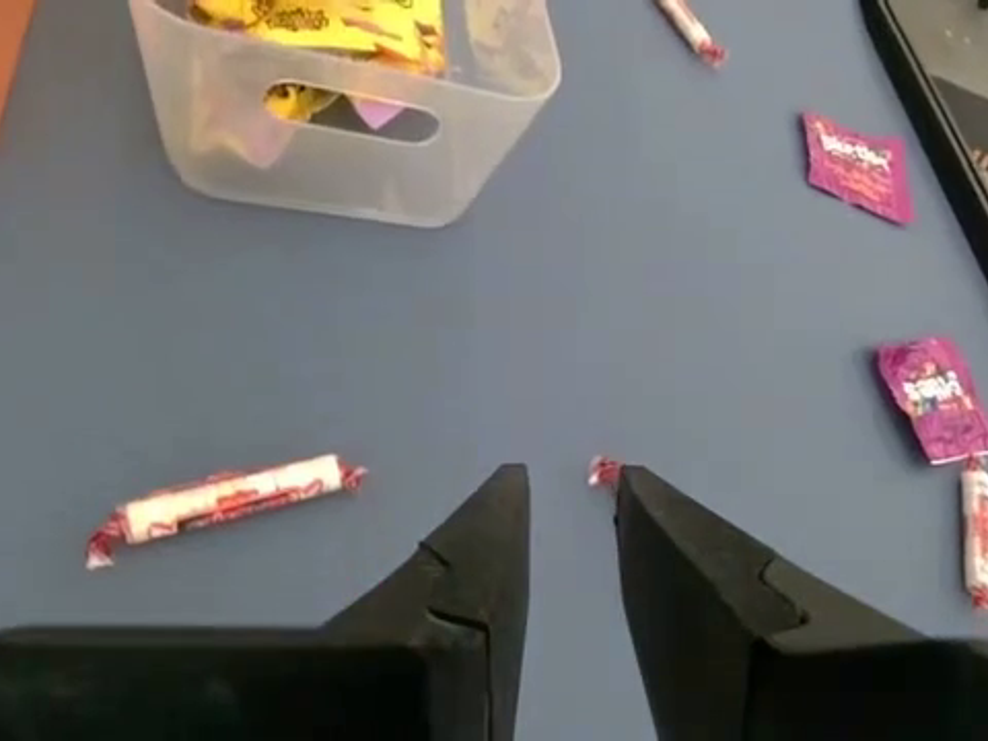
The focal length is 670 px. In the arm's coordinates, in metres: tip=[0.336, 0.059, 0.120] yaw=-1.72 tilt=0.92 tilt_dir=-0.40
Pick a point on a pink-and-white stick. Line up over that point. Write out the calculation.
Pink-and-white stick: at (602, 474)
Where the gripper would land: (421, 618)
Offset right in the picture ≈ 0.069 m
Offset up in the picture ≈ 0.059 m
Picture right, in the arm's axes = (cos(yaw), sin(yaw)) = (cos(-1.72), sin(-1.72)) = (-0.149, -0.989)
Picture up, in the arm's axes = (-sin(yaw), cos(yaw)) = (0.989, -0.149)
Move = offset right × picture right + offset up × picture up = 0.069 × (-0.149, -0.989) + 0.059 × (0.989, -0.149) = (0.048, -0.077) m
New position = tip + move = (0.336, 0.059) + (0.048, -0.077) = (0.384, -0.018) m
Distance to move = √(0.048² + (-0.077)²) = 0.091 m
Lined up before the move (within 0.02 m)? 0.091 ≥ 0.02, so no
